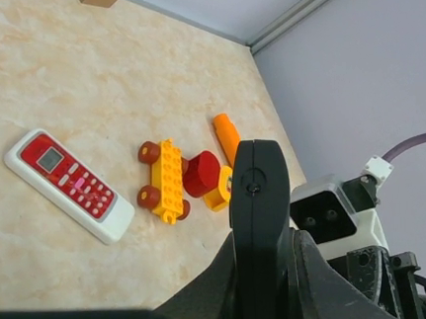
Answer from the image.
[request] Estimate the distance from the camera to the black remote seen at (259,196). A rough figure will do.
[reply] 10 cm
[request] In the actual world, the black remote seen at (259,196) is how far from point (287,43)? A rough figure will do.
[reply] 92 cm
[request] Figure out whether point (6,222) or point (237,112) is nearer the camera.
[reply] point (6,222)
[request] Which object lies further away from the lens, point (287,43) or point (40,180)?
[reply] point (287,43)
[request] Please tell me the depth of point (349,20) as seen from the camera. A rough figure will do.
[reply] 87 cm
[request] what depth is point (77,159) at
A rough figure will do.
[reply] 47 cm
